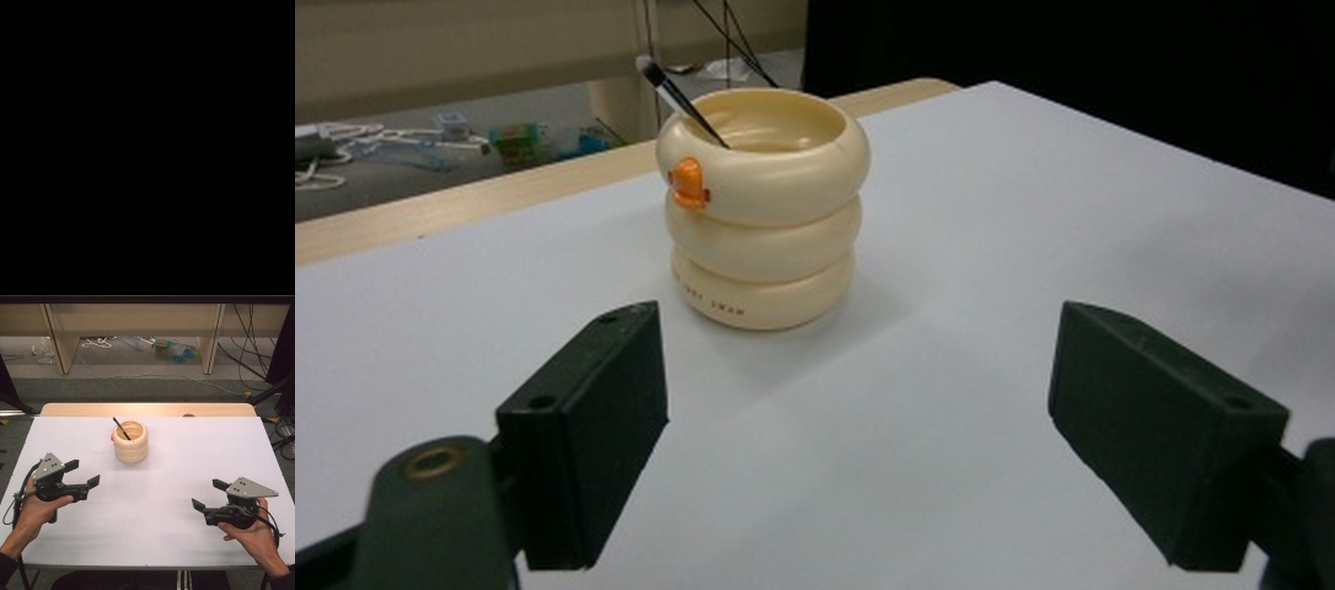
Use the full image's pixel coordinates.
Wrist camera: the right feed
the cream ringed pot at <765, 208> width (real) (cm)	9.4
